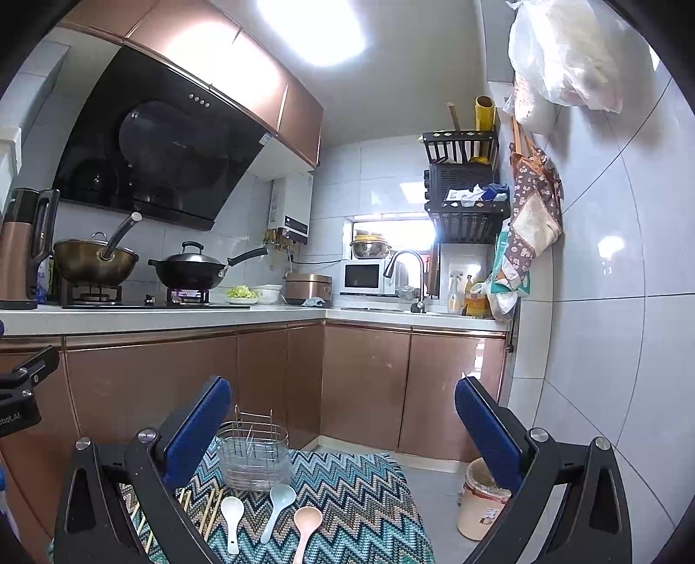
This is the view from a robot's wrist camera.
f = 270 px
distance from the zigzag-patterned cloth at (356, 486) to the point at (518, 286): 782 millimetres
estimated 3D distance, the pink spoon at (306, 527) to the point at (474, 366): 992 millimetres
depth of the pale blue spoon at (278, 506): 381 millimetres
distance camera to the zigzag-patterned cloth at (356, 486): 473 millimetres
